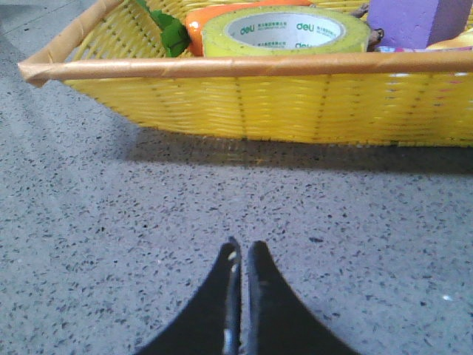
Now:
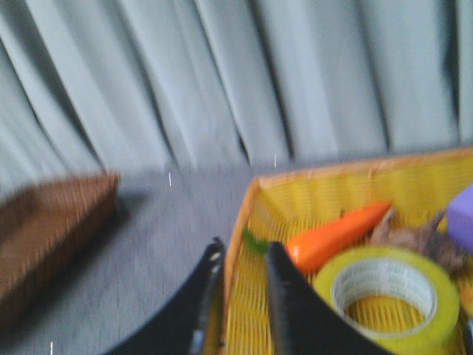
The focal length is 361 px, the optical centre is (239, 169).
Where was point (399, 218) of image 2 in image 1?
hidden
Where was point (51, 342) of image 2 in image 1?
out of view
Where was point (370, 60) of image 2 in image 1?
out of view
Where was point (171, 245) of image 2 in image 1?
[47, 38]
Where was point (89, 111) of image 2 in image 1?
out of view
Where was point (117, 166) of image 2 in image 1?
out of view
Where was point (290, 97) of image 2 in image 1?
out of view
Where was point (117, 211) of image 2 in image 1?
out of view
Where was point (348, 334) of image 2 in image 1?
on the gripper
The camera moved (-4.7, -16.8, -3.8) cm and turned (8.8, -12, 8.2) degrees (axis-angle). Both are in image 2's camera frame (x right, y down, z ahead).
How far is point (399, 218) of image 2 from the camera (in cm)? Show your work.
In image 1: hidden, so can't triangulate
Depth by eye ≈ 42.7 cm
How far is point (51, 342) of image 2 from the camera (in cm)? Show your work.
In image 1: out of view, so can't triangulate
Depth by eye ≈ 42.5 cm
